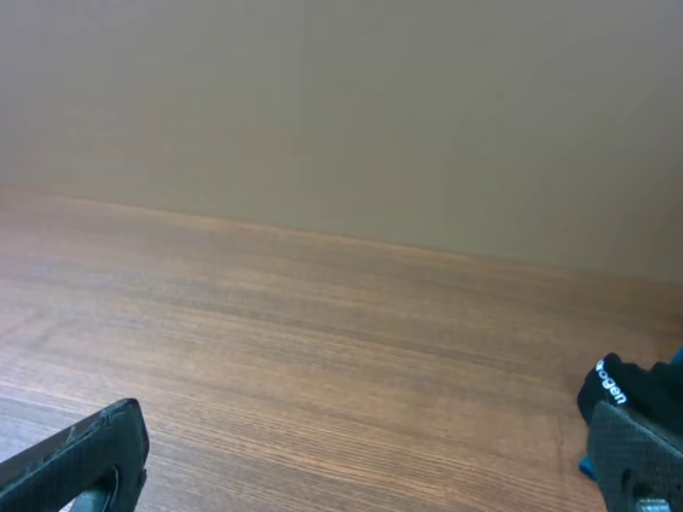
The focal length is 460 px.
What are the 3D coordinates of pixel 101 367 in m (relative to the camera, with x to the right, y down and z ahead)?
(-0.196, 0.092, 0.395)

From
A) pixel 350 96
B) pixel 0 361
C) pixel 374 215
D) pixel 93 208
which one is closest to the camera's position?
pixel 0 361

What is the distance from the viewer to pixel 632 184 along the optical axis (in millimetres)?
515

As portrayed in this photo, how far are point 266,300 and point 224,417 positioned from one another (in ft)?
0.538

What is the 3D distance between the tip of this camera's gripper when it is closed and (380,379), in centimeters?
30.1

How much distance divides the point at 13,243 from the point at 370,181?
1.494ft

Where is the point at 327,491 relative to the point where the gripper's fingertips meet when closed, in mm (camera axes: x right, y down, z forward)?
(-16, 114, 196)

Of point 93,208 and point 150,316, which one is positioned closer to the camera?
point 150,316

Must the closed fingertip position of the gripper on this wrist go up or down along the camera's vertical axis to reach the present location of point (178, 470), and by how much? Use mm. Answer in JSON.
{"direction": "down", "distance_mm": 104}

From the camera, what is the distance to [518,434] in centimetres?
33.2

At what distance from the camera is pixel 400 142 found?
22.64 inches

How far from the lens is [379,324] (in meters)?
0.458

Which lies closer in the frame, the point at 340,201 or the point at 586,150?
the point at 586,150

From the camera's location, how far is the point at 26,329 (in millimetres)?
444

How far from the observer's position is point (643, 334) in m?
0.448

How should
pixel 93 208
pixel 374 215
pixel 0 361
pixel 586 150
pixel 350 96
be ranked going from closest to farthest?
pixel 0 361, pixel 586 150, pixel 350 96, pixel 374 215, pixel 93 208

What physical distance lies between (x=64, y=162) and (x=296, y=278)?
0.459m

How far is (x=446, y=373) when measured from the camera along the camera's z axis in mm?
392

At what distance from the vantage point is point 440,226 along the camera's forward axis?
1.998ft

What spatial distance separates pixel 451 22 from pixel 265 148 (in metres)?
0.285

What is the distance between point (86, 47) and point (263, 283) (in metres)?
0.420

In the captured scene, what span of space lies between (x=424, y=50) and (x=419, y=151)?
117 mm

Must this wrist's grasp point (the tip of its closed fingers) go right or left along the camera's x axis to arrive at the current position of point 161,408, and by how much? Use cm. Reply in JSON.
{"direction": "left", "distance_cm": 14.0}

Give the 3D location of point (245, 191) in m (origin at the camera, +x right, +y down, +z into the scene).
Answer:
(-0.135, -0.092, 0.672)

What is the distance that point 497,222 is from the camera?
0.583m

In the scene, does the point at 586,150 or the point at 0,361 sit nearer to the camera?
the point at 0,361

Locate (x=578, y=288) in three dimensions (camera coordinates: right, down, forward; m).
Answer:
(0.286, 0.039, 0.534)
